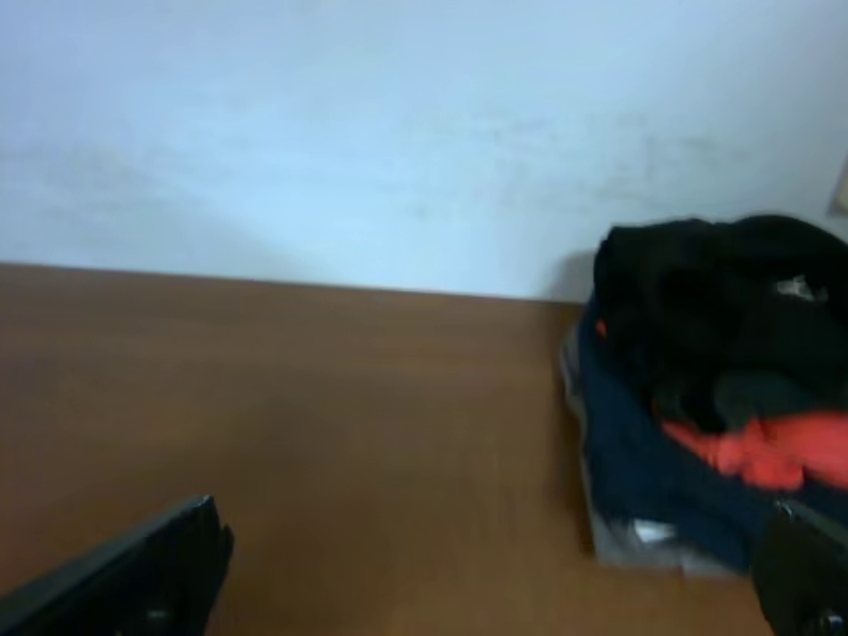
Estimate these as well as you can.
Input: Estimate depth: the black fabric located at [700, 317].
1: 39.9 cm
2: 28.0 cm
Output: 1: 39.9 cm
Input: how much further forward from the jaw tips to the red garment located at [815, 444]
1: 23.4 cm
2: 45.9 cm
Output: 1: 23.4 cm
Input: how much left or right till im lined up with the red garment
1: right 21.1 cm
2: left 21.1 cm
Output: 1: right 21.1 cm
Input: Operator question: is the black fabric located at [700, 317] to the gripper's left in this view?
1: Yes
2: No
Output: 2: No
